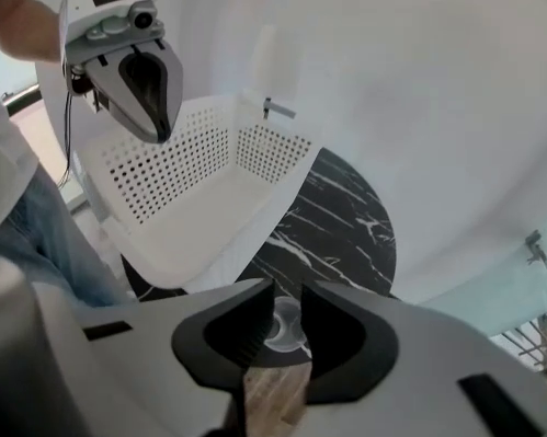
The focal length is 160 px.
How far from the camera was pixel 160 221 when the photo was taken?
1.068ft

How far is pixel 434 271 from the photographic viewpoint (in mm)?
636

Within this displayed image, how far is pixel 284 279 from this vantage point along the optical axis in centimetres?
31.8

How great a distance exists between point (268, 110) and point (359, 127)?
17.31 inches

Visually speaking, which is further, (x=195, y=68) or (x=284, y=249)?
(x=195, y=68)

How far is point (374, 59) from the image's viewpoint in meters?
0.358

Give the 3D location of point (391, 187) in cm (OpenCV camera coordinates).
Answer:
(50.6, -12.3, 59.6)

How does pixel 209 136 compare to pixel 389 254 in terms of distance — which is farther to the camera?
pixel 389 254

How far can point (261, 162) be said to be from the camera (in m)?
0.413

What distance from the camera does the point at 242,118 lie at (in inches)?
14.08

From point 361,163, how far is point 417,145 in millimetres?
240

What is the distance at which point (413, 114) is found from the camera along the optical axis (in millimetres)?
392

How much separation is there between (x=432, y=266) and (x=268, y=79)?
1.088 m

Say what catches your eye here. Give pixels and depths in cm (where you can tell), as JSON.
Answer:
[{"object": "round black marble table", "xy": [340, 228], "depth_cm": 42.0}, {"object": "small clear glass cup", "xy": [285, 324]}]

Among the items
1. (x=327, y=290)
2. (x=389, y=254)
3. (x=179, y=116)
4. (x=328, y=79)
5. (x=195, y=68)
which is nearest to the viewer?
(x=327, y=290)

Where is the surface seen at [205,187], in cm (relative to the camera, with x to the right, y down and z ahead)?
(-17.4, -7.5, 40.4)

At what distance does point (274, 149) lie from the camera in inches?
14.54

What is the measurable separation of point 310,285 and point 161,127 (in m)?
0.170
